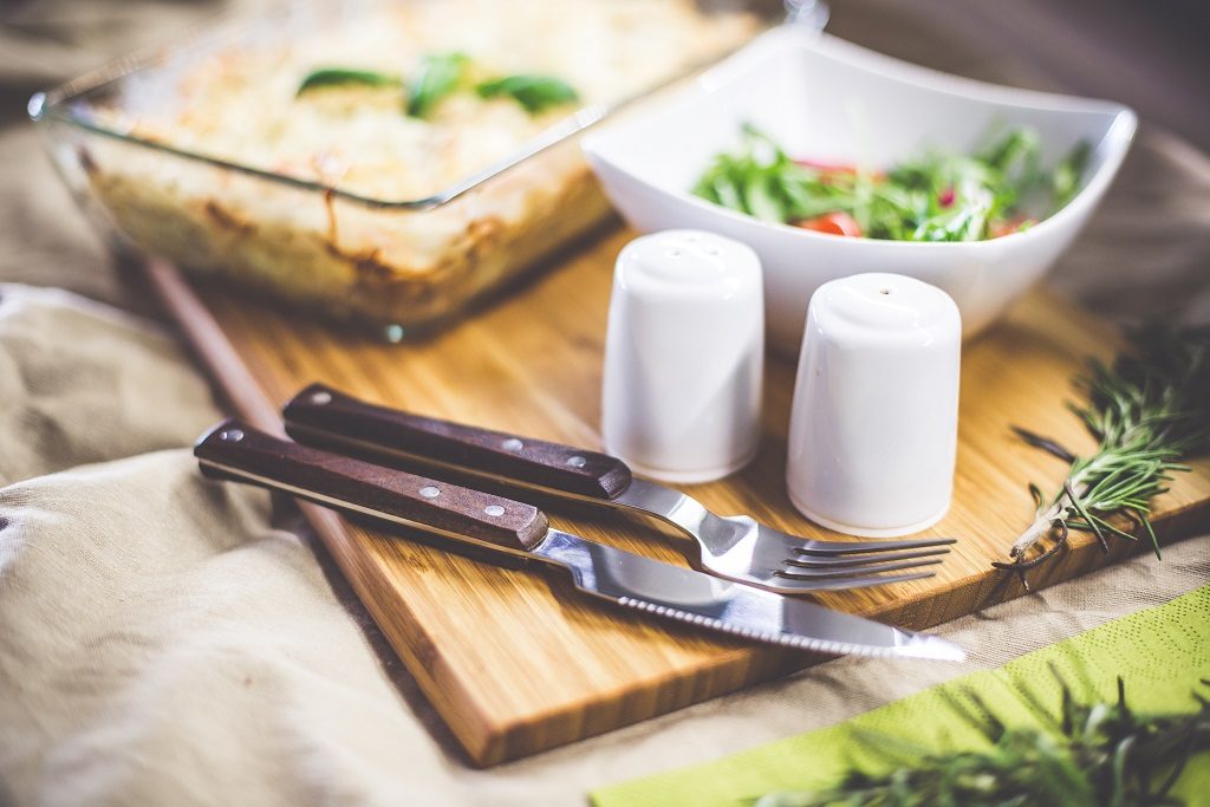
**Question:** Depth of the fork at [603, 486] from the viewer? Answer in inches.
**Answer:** ~18.1 inches

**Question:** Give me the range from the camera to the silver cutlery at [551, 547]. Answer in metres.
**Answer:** ~0.448 metres

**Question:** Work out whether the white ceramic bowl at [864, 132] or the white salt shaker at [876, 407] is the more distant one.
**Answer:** the white ceramic bowl

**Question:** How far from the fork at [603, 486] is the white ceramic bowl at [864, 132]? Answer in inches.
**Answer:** ~8.7 inches

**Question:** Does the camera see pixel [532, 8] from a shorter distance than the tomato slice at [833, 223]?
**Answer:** no

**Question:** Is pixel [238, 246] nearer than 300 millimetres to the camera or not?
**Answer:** no

